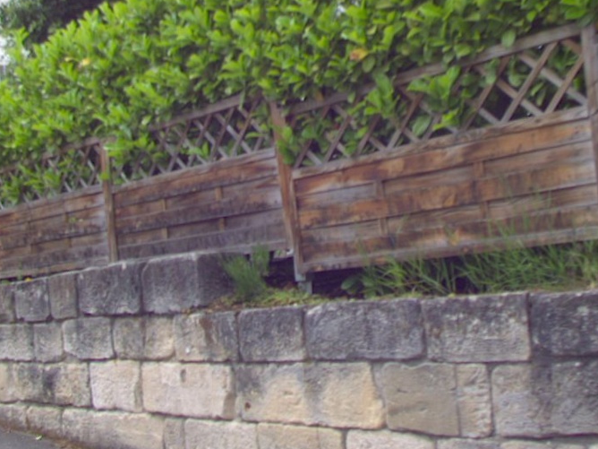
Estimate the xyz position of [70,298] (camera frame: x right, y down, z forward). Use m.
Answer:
(-1.45, 0.46, 5.60)

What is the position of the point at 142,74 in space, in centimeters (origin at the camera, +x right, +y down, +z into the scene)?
(-100, -93, 574)

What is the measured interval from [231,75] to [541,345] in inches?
99.6

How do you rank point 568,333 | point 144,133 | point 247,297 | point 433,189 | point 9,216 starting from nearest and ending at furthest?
1. point 568,333
2. point 433,189
3. point 247,297
4. point 144,133
5. point 9,216

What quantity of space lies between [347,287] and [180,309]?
905 millimetres

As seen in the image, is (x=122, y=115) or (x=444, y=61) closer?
(x=444, y=61)

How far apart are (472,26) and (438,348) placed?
1.46 m

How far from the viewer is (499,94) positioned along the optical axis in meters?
4.11

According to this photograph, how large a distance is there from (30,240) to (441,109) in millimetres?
3852

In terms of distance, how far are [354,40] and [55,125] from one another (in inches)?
109

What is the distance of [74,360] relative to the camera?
18.3ft

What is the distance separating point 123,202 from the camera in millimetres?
5974

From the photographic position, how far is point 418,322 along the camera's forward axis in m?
3.60

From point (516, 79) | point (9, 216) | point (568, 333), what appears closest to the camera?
point (568, 333)

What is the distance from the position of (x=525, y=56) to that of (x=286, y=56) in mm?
1290

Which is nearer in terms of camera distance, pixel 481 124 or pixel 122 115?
pixel 481 124

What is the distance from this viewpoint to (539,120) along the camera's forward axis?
3826 millimetres

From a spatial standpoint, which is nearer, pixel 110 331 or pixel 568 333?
pixel 568 333

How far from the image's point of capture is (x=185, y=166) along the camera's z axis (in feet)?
17.8

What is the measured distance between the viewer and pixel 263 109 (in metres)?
5.01

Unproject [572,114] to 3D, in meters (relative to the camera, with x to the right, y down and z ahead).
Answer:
(1.13, -0.44, 3.74)

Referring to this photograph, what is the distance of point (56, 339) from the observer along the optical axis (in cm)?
575

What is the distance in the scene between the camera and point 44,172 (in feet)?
21.8
